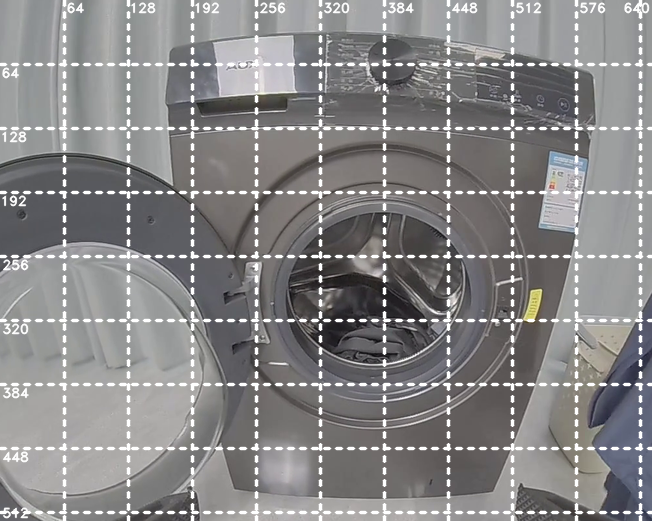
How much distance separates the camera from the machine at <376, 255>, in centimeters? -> 77.3 cm
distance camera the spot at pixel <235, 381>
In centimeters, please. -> 46.4 cm
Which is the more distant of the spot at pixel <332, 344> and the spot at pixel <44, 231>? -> the spot at pixel <332, 344>
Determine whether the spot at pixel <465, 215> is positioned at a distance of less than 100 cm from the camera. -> yes
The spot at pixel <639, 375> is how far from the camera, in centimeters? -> 25.5 cm
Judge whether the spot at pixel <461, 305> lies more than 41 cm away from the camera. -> yes
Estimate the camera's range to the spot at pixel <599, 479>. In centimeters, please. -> 58.2 cm
